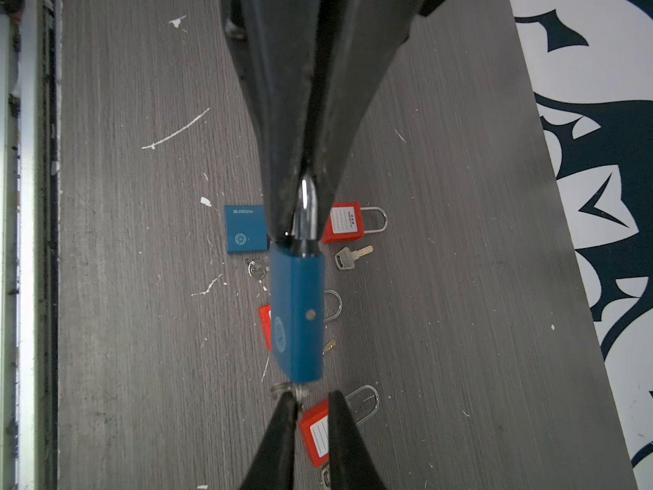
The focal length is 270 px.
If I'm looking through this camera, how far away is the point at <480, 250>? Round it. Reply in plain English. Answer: About 41 centimetres from the camera.
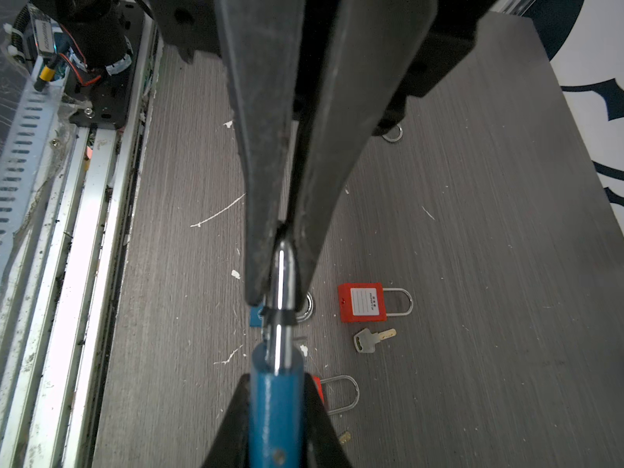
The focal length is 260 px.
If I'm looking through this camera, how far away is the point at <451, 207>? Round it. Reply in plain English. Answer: About 40 centimetres from the camera.
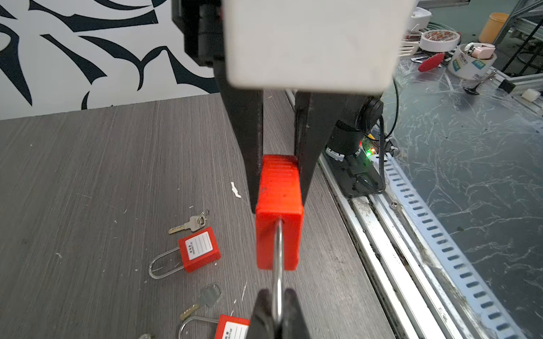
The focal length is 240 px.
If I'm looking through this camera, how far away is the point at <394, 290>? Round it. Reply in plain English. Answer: About 30 centimetres from the camera.
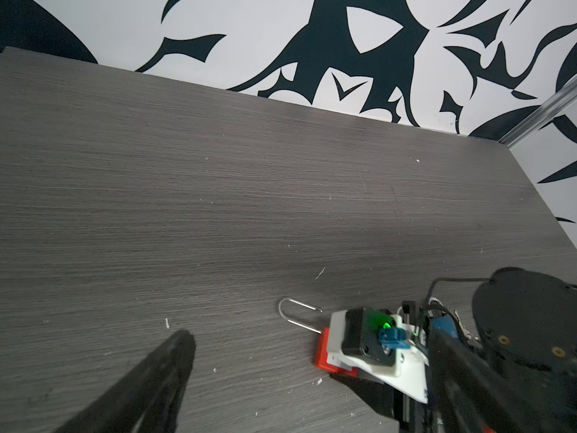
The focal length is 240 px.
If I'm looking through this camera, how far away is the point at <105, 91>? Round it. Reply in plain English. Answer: About 39 centimetres from the camera.
